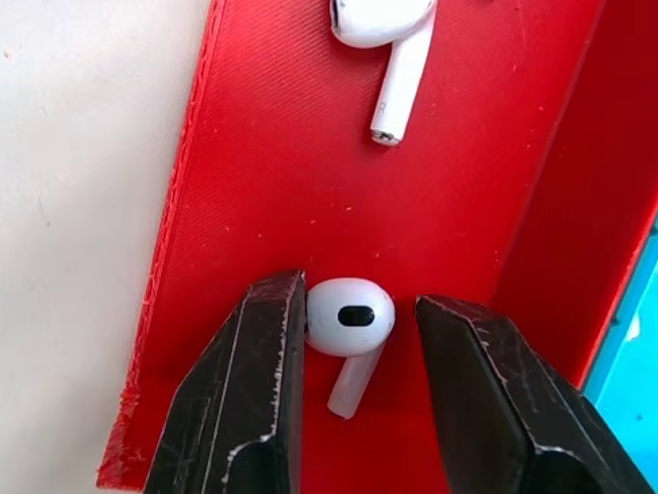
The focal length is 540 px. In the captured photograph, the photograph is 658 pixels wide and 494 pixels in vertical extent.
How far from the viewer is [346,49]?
0.094 m

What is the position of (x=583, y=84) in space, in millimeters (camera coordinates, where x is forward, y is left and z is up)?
(104, -49, 31)

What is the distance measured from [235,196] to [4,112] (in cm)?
4.0

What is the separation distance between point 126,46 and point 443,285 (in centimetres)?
7.4

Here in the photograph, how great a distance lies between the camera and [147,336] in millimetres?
99

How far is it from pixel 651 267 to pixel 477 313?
0.029 m

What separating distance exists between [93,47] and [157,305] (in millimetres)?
46

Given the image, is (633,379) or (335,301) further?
(633,379)

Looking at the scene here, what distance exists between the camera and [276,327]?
77 millimetres

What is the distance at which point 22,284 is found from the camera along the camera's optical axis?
95 mm

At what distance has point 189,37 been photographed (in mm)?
91

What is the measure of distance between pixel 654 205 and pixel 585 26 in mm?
41

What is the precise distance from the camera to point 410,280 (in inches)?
4.26

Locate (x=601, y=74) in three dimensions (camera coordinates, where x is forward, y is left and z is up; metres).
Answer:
(0.100, -0.050, 0.032)

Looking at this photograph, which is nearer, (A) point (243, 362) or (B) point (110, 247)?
(A) point (243, 362)

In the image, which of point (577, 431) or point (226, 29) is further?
point (226, 29)

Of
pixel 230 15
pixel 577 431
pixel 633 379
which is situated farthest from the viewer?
pixel 633 379

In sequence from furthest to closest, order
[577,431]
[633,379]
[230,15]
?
[633,379] → [230,15] → [577,431]

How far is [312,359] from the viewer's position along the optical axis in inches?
4.08

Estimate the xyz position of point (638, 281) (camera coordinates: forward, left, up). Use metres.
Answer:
(0.086, -0.050, -0.006)

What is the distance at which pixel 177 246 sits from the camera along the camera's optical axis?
0.097 meters

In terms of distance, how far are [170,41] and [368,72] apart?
3.4 centimetres

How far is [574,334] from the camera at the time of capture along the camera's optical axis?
90 millimetres
